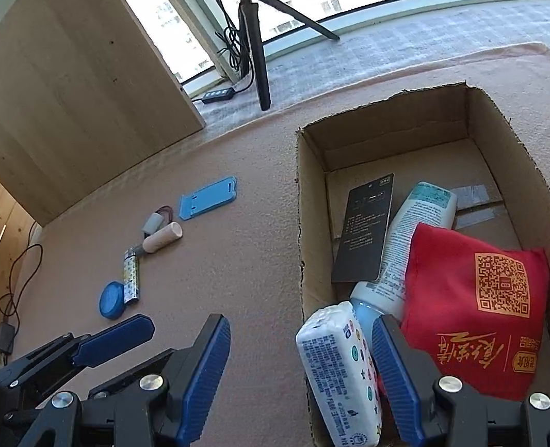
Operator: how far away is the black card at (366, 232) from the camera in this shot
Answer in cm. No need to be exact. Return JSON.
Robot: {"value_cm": 24}
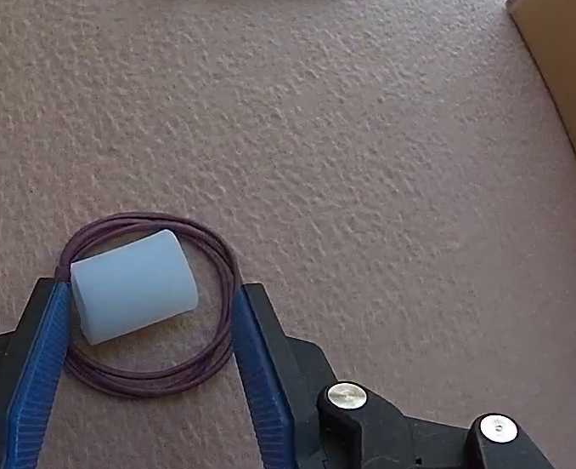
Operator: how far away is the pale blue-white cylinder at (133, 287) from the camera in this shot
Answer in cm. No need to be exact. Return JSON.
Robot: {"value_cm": 12}
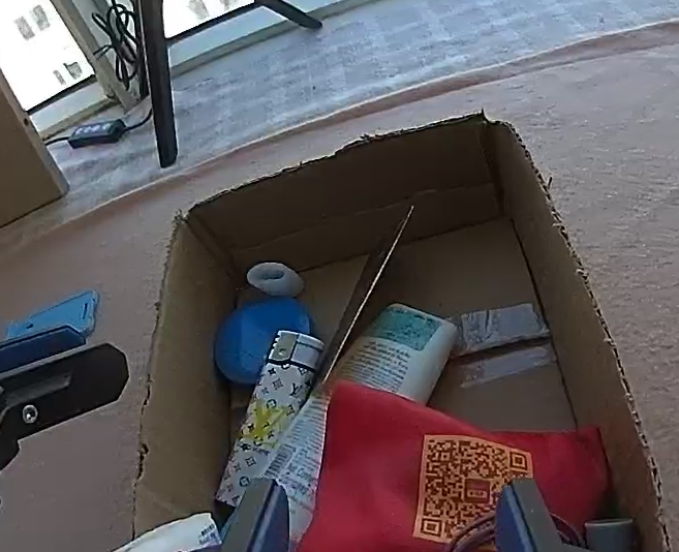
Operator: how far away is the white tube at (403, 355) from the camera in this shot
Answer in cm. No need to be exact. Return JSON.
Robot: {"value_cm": 26}
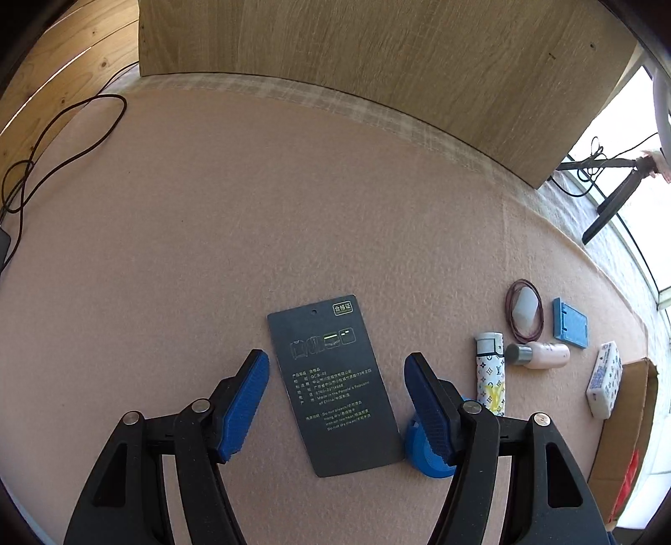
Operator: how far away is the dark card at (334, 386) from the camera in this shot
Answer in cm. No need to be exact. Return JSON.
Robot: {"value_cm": 12}
